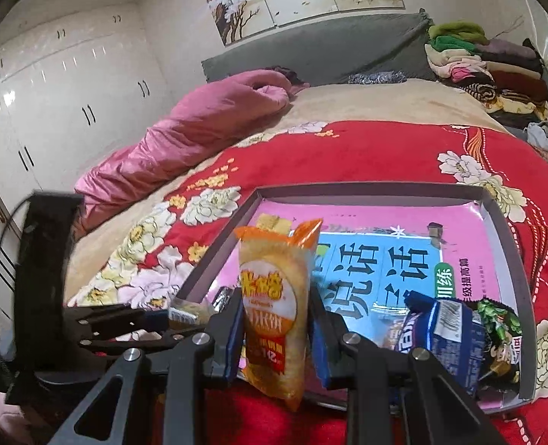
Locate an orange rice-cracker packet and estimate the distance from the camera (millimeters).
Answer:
[276, 303], 92 millimeters

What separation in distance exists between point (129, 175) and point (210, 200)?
1.387 feet

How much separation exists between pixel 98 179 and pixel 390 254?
0.807m

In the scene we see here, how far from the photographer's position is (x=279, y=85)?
1.178 m

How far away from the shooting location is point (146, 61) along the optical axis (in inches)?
79.27

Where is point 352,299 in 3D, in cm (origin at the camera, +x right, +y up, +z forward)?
(6.4, -6.3, 17.6)

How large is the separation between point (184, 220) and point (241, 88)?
0.585m

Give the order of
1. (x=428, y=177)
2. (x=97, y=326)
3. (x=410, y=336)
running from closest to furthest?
(x=410, y=336) → (x=97, y=326) → (x=428, y=177)

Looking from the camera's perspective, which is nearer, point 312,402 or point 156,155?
point 312,402

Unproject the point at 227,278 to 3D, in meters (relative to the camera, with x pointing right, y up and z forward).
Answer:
(-0.050, -0.059, 0.241)

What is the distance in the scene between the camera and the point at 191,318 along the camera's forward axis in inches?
6.00

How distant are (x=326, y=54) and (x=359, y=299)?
198.8 centimetres

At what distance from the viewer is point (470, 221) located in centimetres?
17.9

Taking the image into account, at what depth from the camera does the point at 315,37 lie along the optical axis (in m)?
1.463

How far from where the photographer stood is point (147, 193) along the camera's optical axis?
64.9 cm

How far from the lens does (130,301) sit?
9.61 inches

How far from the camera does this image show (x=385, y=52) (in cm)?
128.8

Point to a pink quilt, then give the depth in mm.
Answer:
(211, 121), 680 mm

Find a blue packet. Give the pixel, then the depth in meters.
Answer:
[445, 333], 0.082 meters

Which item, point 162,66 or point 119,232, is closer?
point 119,232
